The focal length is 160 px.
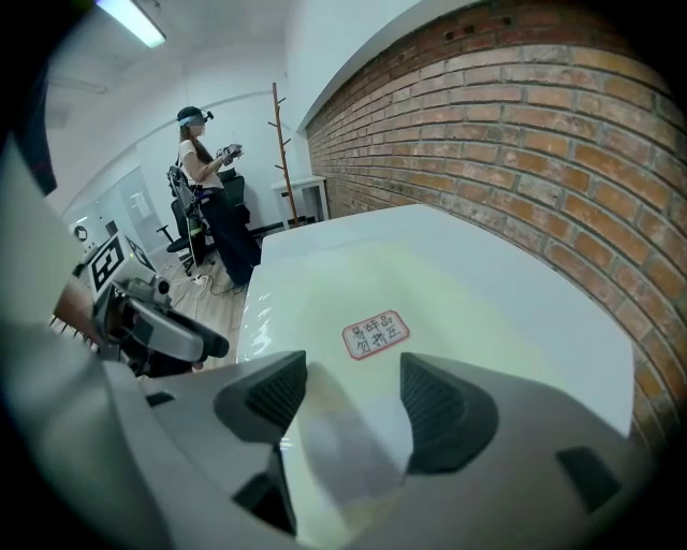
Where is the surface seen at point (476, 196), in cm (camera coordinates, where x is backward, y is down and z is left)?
(-38.3, -23.1, -38.4)

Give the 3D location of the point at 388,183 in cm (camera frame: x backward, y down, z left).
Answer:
(-75.6, -46.2, -20.4)

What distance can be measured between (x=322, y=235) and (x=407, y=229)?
22.8 centimetres

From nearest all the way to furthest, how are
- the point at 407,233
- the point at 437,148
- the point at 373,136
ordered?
1. the point at 407,233
2. the point at 437,148
3. the point at 373,136

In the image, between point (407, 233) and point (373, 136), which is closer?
point (407, 233)

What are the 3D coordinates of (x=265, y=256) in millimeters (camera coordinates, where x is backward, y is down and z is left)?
(-354, -39, 195)

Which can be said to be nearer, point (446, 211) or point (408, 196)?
point (446, 211)

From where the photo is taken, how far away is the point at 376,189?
875 millimetres

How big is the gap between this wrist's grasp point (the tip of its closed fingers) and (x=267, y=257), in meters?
0.316

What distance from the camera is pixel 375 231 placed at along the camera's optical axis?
41.3cm

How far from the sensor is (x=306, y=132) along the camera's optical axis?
1.871m

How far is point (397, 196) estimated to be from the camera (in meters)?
0.726

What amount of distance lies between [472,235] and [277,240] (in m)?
0.536

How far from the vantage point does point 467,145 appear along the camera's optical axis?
0.338m

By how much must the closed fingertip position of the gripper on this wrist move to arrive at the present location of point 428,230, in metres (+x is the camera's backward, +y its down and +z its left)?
(-0.294, -0.167, -0.223)

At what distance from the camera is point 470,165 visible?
0.359 metres

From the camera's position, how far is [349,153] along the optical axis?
100.8cm

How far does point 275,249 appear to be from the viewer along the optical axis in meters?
0.377

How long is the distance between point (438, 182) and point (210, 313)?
188.4cm

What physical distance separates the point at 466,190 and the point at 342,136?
1.052 m

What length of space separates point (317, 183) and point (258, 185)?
1229 mm

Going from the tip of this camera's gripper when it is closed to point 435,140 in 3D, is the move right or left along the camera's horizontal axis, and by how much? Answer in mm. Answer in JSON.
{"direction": "right", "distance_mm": 308}

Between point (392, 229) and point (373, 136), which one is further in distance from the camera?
point (373, 136)

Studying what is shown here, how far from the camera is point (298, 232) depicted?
44.9 centimetres

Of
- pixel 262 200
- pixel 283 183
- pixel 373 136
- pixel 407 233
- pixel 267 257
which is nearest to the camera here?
pixel 267 257

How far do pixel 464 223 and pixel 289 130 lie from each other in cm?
271.2
